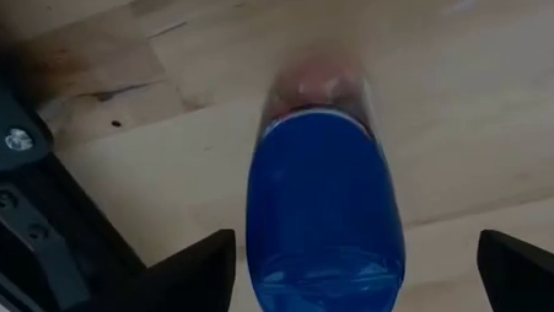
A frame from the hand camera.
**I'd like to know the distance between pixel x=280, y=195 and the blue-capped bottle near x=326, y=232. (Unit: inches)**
~0.5 inches.

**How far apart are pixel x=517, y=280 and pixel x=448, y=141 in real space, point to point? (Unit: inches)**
~3.8 inches.

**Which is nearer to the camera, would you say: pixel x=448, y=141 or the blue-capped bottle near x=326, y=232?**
The blue-capped bottle near x=326, y=232.

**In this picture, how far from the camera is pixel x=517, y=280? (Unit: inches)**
~3.2 inches.

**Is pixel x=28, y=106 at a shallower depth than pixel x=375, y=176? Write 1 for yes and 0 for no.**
0

